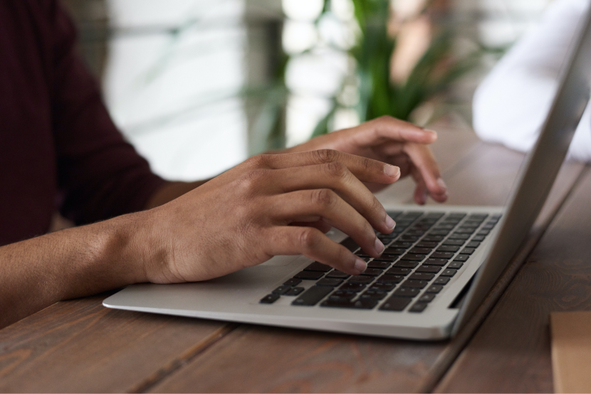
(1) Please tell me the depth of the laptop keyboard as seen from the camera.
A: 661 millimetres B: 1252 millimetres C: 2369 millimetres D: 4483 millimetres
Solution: A
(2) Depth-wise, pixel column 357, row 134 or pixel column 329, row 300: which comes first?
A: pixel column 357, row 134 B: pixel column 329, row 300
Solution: B
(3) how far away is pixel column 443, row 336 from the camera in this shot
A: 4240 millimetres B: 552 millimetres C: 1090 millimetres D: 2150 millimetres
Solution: B
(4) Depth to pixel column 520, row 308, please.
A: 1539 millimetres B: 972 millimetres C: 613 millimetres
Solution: C
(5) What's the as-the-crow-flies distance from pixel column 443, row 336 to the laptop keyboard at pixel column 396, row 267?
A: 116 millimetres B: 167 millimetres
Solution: A
